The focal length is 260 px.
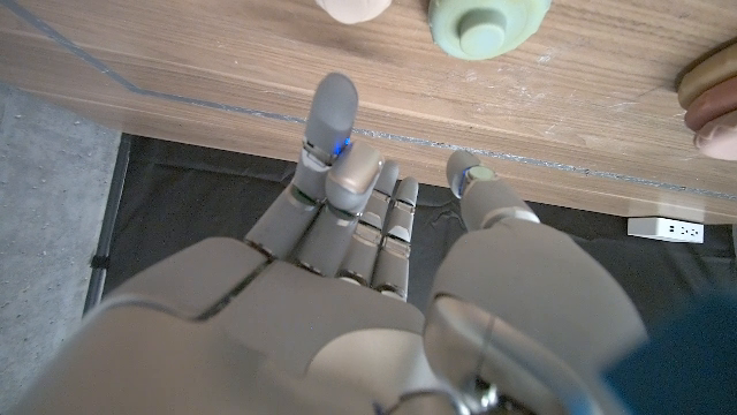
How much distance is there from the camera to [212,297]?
60mm

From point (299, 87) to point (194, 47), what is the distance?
0.096 m

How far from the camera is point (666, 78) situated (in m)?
0.193

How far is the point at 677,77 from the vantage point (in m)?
0.192

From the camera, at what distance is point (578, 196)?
0.566 meters

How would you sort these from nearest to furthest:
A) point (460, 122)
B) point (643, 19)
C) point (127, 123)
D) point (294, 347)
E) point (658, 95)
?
point (294, 347) → point (643, 19) → point (658, 95) → point (460, 122) → point (127, 123)

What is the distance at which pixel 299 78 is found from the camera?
0.260 metres

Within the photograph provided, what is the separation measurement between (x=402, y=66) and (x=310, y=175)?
6.70 inches

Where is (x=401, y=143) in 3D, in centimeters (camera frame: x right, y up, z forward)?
(4.4, 10.4, 39.7)

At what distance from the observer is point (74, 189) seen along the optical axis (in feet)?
1.659

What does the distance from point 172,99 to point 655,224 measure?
3.436 ft

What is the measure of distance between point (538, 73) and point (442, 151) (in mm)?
204

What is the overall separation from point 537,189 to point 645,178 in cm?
16.8

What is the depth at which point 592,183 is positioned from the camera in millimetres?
464

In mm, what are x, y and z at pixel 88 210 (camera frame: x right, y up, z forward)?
(-593, 12, 536)

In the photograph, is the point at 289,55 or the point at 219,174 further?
the point at 219,174

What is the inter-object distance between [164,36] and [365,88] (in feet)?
0.592

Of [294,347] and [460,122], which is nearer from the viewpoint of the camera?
[294,347]

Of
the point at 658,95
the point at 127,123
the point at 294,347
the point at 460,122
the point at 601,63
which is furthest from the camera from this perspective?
the point at 127,123

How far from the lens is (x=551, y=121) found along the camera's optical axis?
0.901 feet

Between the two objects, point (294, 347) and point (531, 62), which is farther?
point (531, 62)

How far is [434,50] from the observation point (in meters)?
0.197

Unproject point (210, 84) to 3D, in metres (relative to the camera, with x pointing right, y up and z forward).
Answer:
(-0.188, 0.141, 0.298)
